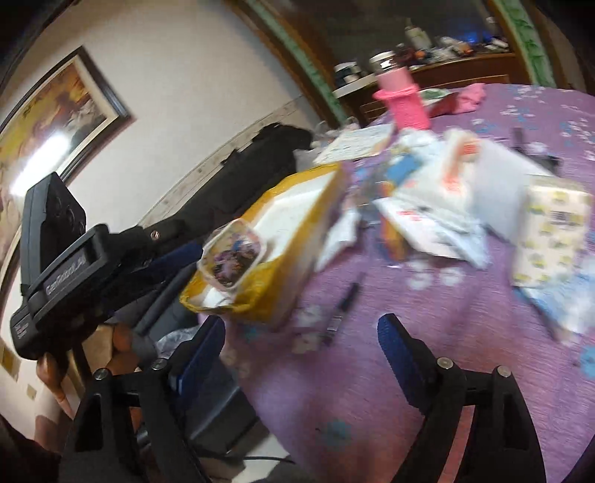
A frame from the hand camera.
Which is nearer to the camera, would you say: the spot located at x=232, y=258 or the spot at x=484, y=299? The spot at x=484, y=299 is nearer.
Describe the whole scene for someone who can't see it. The view is tilted and looks across a table covered with a purple floral cloth, with black gripper jaws in the foreground and a hand at the left. On the table are a yellow-edged box, a small clear tub, a pen, plastic bags and packets, and a bright pink item. Behind it are a black sofa or seat, a pale wall with a framed picture, and a wooden unit with things on its ledge.
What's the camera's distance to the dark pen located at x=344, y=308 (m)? I'd estimate 0.196 m.
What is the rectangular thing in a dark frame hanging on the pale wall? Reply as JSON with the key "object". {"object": "framed picture"}
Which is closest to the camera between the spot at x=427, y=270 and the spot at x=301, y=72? The spot at x=427, y=270 is nearer the lens.
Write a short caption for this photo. Cluttered table with a purple cloth
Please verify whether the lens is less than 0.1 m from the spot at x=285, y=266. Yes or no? No.
